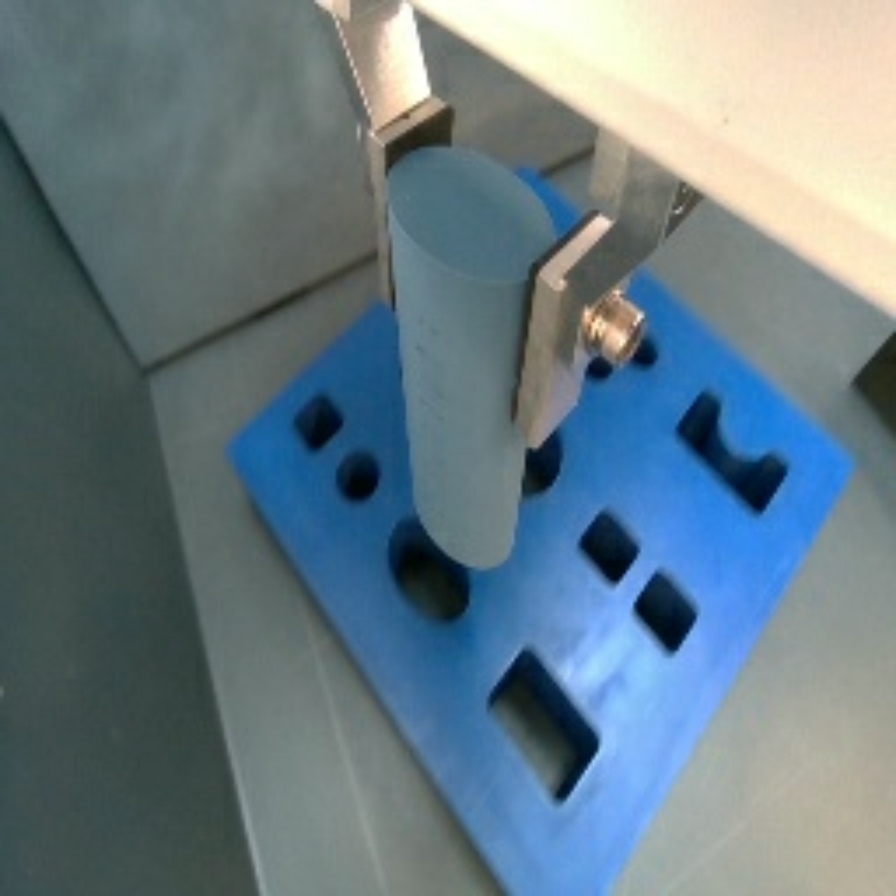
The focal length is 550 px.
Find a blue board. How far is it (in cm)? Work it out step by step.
Location: (687, 495)
Edges: (382, 704), (731, 355)
Span in pixels = √((731 − 382)² + (704 − 355)²) = 494 px
Real span ≈ 22.8 cm
Depth = focal length × real span / span in pixels = 550 × 22.8 / 494 = 25.4 cm
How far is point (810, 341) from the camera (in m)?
0.361
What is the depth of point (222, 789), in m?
0.262
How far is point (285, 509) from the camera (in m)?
0.268
